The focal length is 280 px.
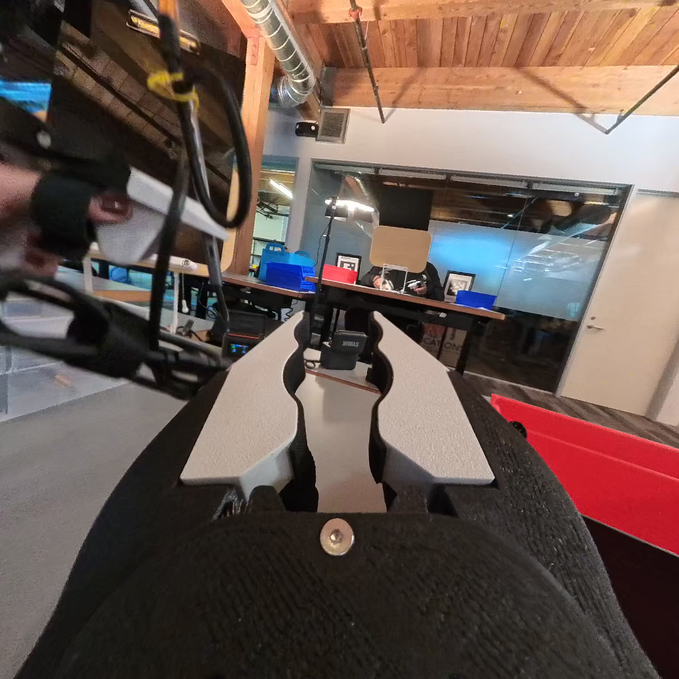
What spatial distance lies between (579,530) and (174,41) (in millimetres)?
212

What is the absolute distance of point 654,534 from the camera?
0.262m

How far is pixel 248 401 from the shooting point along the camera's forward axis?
3.27 inches

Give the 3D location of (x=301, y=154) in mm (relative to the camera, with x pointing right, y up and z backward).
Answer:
(-531, 2565, -3939)

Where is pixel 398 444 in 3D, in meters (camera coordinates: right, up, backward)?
(0.015, -0.026, -0.071)

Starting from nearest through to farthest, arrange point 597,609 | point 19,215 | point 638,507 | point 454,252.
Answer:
1. point 597,609
2. point 19,215
3. point 638,507
4. point 454,252

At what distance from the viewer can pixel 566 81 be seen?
294.1 cm

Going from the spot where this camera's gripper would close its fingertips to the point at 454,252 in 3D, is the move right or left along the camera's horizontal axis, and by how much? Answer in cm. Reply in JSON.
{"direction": "right", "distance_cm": 147.3}

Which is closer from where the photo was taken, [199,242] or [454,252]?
[199,242]

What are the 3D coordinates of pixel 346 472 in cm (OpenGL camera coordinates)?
(0.7, -13.8, -29.5)

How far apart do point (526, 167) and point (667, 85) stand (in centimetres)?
123.0

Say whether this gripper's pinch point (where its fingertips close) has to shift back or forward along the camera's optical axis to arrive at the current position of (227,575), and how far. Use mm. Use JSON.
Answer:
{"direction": "back", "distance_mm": 108}

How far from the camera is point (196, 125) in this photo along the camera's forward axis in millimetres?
147

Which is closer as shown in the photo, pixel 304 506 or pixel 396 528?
pixel 396 528

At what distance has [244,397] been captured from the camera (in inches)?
3.33

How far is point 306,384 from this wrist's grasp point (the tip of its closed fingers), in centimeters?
37.1

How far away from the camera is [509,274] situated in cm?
351.7

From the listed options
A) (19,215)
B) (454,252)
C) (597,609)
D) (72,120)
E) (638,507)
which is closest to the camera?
(597,609)

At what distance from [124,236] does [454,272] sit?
8.920 feet

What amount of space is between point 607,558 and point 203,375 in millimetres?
251

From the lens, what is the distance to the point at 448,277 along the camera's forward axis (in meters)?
2.601

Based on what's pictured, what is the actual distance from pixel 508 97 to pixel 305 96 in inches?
87.11

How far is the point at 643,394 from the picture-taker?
329.0 cm

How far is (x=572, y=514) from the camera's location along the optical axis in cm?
5.7

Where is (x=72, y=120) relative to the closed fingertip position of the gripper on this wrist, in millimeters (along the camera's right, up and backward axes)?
(-454, 359, -331)

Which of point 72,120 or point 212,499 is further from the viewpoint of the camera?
point 72,120

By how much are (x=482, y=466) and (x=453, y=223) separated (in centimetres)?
409.3
